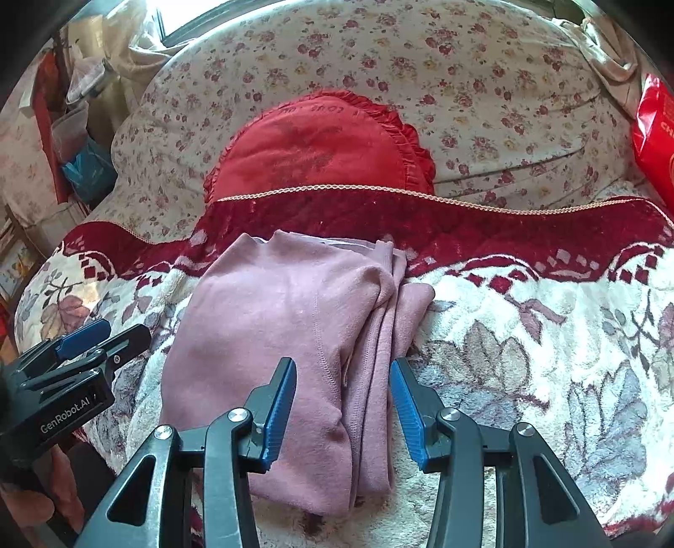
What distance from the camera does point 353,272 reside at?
8.20 inches

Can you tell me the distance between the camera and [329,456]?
0.128m

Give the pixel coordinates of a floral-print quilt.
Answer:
(464, 84)

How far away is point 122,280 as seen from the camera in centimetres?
37.8

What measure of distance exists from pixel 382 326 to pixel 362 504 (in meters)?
0.132

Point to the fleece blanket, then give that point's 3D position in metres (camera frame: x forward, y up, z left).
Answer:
(527, 358), at (0.180, -0.053, -0.166)

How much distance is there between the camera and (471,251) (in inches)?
11.80

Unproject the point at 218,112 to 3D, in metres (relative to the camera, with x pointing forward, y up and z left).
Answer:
(0.446, 0.436, 0.281)

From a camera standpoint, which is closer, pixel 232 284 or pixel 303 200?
pixel 232 284

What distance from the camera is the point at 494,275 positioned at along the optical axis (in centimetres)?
26.0

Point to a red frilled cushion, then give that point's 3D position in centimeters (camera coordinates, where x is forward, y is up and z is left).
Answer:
(312, 148), at (33.1, 21.7, 3.8)

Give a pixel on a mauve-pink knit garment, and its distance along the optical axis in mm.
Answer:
(287, 337), 185 mm

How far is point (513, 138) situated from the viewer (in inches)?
12.83

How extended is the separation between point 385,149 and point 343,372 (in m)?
0.309

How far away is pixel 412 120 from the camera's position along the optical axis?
0.369 m

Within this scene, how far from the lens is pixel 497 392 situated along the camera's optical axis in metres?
0.169

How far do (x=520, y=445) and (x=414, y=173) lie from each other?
0.355 m

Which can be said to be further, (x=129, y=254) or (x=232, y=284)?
(x=129, y=254)

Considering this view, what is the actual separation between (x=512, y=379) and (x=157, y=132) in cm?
91.7

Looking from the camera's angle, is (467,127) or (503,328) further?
(467,127)

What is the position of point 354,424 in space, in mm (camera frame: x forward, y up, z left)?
(146, -77, -10)
